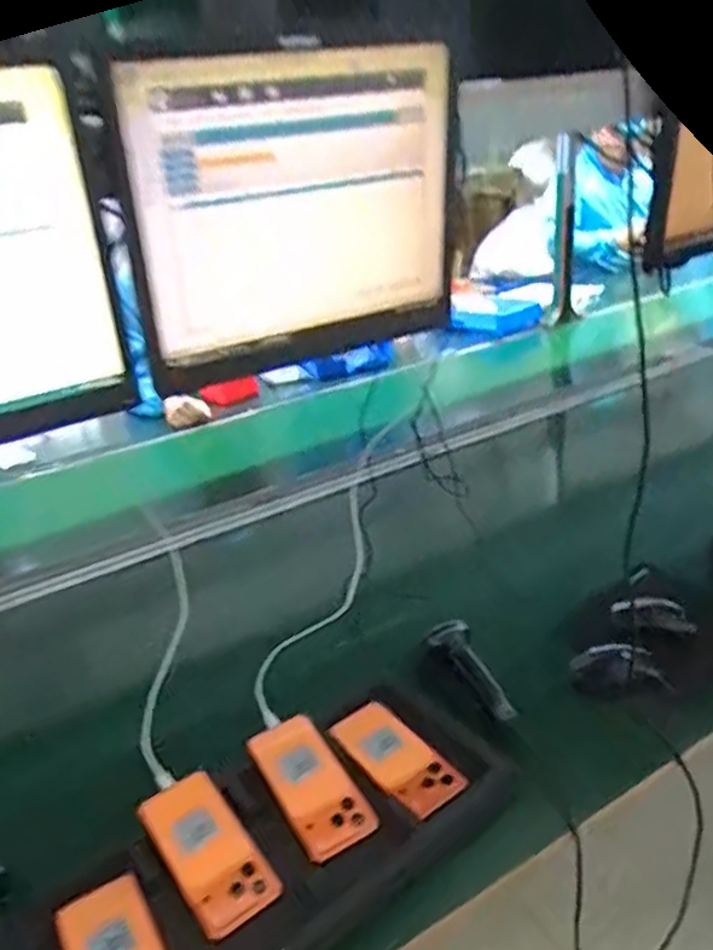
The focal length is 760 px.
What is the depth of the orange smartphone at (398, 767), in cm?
85.5
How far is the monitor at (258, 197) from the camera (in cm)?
76.5
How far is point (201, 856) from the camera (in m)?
0.757
